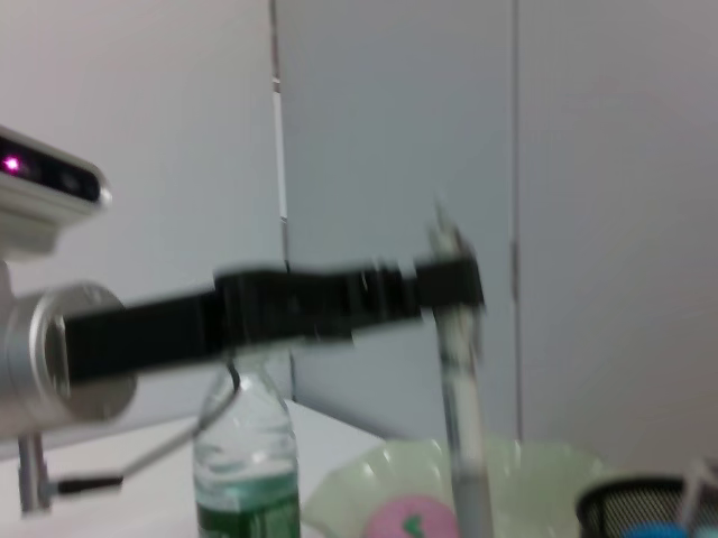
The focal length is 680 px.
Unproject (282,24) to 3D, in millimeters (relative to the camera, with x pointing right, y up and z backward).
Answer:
(-101, 295, -816)

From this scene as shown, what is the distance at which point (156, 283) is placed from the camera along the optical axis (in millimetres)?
775

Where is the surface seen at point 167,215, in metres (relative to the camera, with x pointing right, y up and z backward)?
(-0.226, 0.063, -0.776)

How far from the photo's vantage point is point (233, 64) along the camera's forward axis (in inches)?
31.88

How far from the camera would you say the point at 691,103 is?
403mm

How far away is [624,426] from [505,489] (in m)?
0.101

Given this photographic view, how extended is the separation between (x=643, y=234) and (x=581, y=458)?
0.166 metres

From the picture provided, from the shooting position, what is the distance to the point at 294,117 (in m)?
0.813

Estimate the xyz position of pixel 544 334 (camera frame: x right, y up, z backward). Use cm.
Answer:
(13.3, -4.8, -51.1)

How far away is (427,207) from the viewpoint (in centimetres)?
61.4

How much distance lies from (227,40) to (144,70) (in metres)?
0.107

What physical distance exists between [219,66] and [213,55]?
0.014 meters

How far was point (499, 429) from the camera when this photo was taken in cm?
56.2

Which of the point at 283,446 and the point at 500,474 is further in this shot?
the point at 500,474

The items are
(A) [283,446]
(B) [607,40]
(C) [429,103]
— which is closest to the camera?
(A) [283,446]

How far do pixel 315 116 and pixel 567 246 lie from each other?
383mm

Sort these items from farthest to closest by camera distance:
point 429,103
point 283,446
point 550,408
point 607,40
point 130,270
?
point 130,270, point 429,103, point 550,408, point 607,40, point 283,446

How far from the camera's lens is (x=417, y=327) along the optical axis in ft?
2.106

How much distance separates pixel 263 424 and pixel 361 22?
450mm

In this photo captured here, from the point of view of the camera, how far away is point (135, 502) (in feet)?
1.896

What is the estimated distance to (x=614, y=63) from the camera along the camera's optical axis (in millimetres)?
443

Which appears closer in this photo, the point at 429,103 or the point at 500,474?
the point at 500,474
